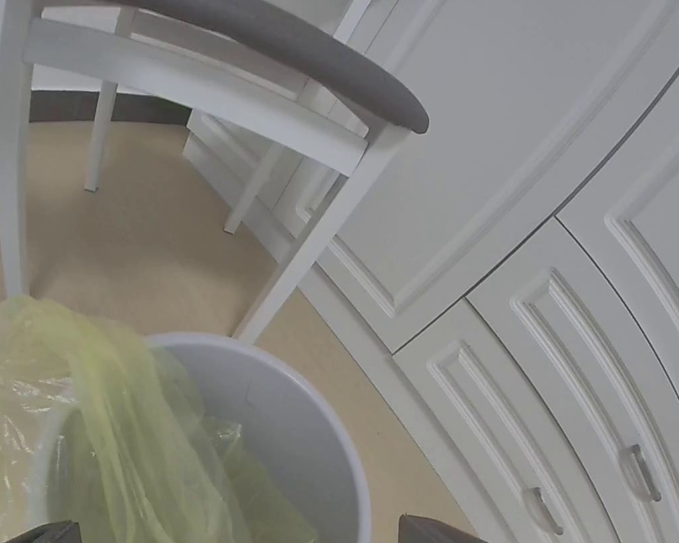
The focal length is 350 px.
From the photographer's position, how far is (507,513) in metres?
0.550

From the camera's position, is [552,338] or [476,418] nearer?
[552,338]

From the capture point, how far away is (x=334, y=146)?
1.081 feet

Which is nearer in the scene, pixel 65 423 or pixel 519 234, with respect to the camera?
pixel 65 423

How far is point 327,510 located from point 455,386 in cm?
42.5

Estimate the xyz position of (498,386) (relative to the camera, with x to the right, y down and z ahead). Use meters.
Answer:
(0.272, 0.177, 0.560)

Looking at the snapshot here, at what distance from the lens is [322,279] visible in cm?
74.1

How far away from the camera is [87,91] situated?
780 millimetres

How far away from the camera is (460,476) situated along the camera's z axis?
0.608m

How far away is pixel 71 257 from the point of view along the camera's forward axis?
477 mm

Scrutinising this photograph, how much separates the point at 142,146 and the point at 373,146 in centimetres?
82.0

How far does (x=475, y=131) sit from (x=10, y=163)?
1.968ft

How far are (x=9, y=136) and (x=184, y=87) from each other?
0.565ft

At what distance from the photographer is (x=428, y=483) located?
608 millimetres

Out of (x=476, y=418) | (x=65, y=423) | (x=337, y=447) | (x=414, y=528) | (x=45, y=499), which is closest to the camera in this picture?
(x=414, y=528)

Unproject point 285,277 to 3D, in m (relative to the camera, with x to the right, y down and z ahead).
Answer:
(-0.063, 0.006, 0.420)

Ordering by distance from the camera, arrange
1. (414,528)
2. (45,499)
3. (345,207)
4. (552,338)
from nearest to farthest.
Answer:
(414,528)
(45,499)
(345,207)
(552,338)

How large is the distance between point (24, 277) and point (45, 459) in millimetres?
346

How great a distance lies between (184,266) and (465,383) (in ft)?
1.816

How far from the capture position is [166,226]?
0.676m

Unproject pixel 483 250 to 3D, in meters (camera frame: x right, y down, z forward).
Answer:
(0.225, -0.037, 0.557)

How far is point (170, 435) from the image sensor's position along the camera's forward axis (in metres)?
0.158

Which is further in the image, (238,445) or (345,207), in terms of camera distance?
(345,207)
